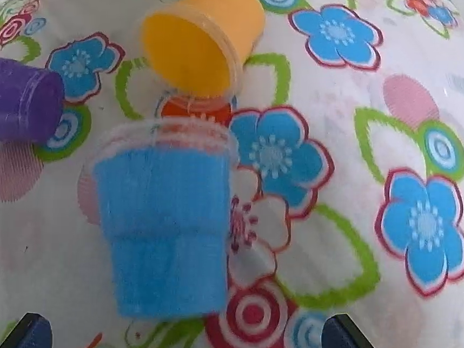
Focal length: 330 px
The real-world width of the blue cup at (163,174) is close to 5.8 centimetres.
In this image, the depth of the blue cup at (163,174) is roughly 13.6 centimetres.
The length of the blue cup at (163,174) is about 8.4 centimetres.
